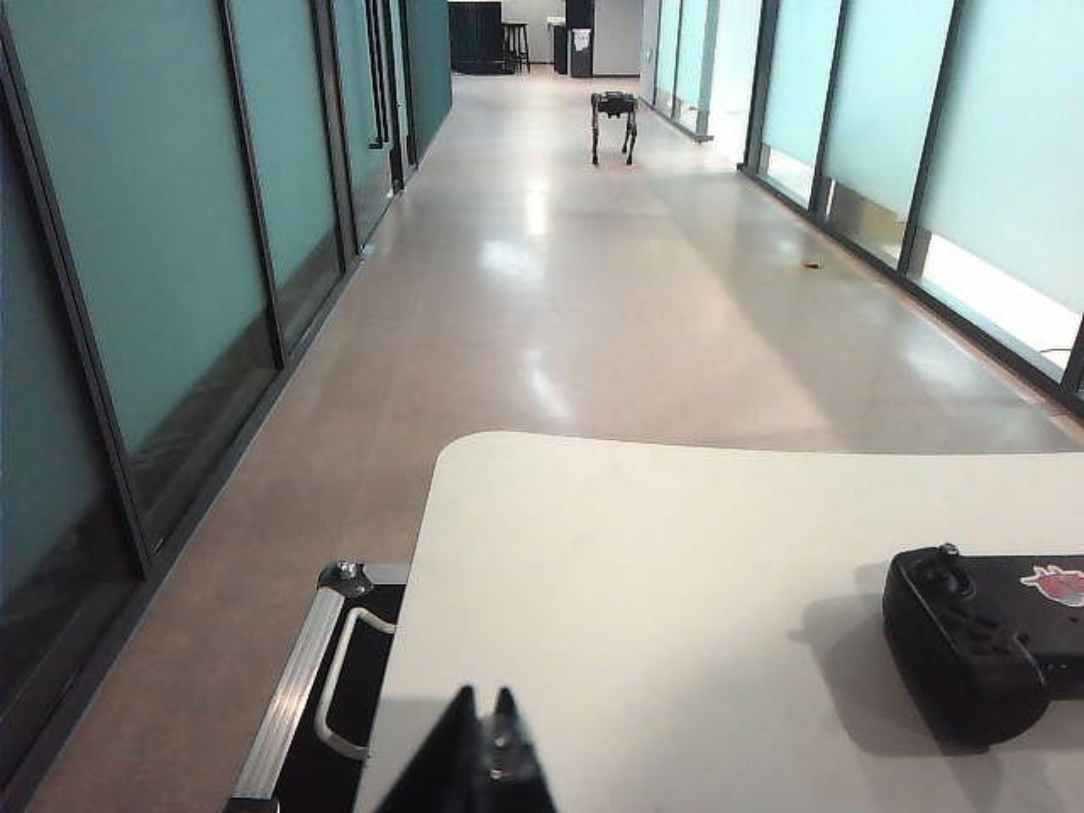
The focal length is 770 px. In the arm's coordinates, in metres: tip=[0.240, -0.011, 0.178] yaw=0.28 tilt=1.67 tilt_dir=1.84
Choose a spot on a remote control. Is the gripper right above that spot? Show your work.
Remote control: pixel (983, 634)
Spot straight below the gripper: below the picture
Gap right in the picture ≈ 0.205 m
Gap up in the picture ≈ 0.221 m
Picture right, in the arm's axes = (cos(yaw), sin(yaw)) = (cos(0.28), sin(0.28)) = (0.961, 0.276)
Picture up, in the arm's axes = (-sin(yaw), cos(yaw)) = (-0.276, 0.961)
Move = gap right · picture right + gap up · picture up = 0.205 · (0.961, 0.276) + 0.221 · (-0.276, 0.961) = (0.136, 0.269) m
New position = tip + move = (0.240, -0.011) + (0.136, 0.269) = (0.376, 0.258) m
Distance to move = √(0.136² + 0.269²) = 0.301 m
Lined up (within 0.02 m)? 0.301 ≥ 0.02, so no
